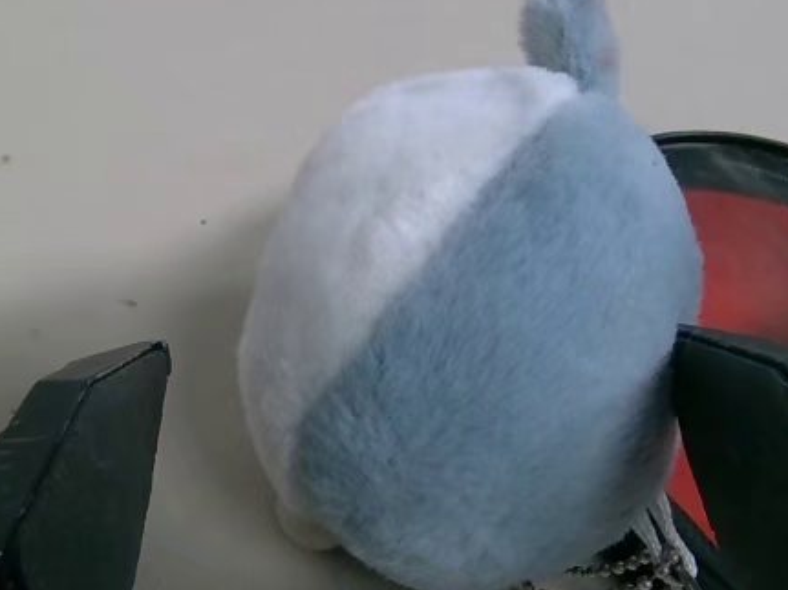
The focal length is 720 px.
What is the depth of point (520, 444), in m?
0.08
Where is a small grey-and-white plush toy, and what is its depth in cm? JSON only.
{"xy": [470, 362], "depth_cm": 8.1}
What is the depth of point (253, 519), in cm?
11.9
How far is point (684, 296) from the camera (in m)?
0.10
